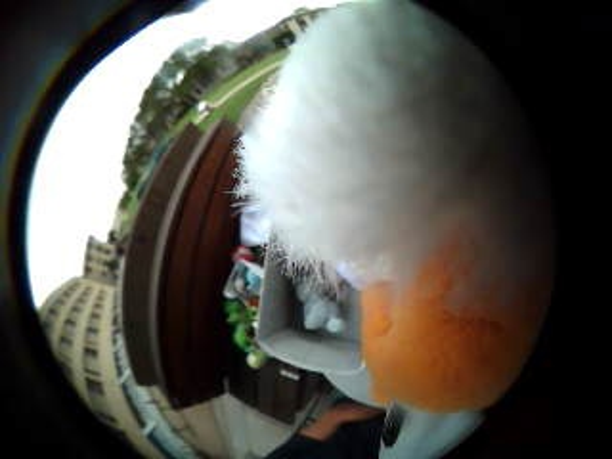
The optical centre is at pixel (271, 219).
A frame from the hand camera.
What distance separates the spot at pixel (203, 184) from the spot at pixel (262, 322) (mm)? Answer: 993 millimeters
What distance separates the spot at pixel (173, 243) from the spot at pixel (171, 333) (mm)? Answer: 573 millimeters
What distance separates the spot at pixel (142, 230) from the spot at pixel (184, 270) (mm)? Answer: 430 millimeters
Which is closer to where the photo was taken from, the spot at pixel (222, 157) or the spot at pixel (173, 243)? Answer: The spot at pixel (173, 243)
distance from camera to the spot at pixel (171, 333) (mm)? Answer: 633 millimeters
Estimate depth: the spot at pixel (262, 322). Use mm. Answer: 322 millimeters
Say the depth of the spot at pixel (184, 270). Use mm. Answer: 818 millimeters
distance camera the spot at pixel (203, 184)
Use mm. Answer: 1020 millimeters
